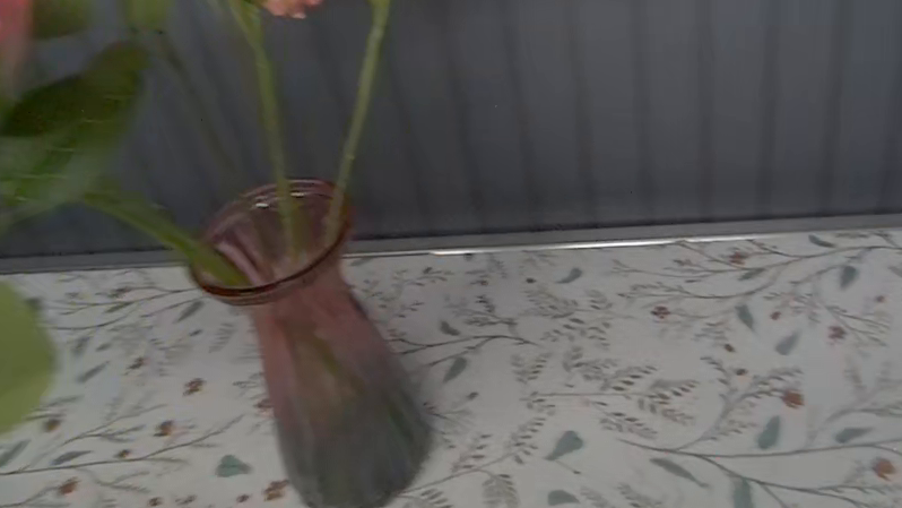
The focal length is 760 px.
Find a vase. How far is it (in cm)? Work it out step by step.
Position in the image: (354, 431)
Opposite edges: (247, 194), (390, 498)
Size in pixels = √((390 - 247)² + (498 - 194)²) = 336 px
Real size ≈ 22.2 cm
Depth = focal length · real size / size in pixels = 760 · 22.2 / 336 = 50.2 cm
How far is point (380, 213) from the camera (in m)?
0.794
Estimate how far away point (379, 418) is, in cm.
51.1
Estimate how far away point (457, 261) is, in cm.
73.6
